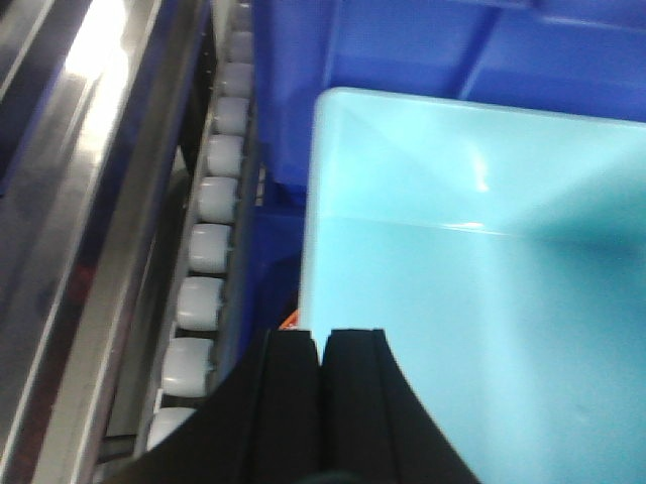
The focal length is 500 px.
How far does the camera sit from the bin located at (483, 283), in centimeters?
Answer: Around 32cm.
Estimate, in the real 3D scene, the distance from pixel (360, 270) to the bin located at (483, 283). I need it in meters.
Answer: About 0.08m.
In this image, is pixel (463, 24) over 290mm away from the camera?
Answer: no
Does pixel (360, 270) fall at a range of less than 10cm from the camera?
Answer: no
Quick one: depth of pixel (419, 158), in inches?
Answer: 11in or so.
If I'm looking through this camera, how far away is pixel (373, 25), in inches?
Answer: It's 9in away.
